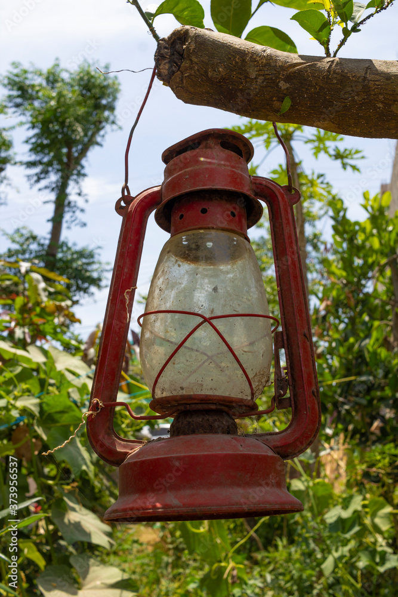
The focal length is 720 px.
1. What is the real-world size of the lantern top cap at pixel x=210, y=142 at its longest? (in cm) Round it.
Approximately 6 centimeters.
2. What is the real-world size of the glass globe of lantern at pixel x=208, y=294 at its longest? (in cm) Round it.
Approximately 12 centimeters.
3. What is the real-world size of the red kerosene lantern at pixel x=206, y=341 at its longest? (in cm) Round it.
Approximately 24 centimeters.
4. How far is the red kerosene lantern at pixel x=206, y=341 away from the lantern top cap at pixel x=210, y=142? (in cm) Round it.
That's roughly 13 centimeters.
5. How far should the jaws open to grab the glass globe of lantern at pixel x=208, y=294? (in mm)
roughly 80 millimeters
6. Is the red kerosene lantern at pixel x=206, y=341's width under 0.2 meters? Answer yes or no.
yes
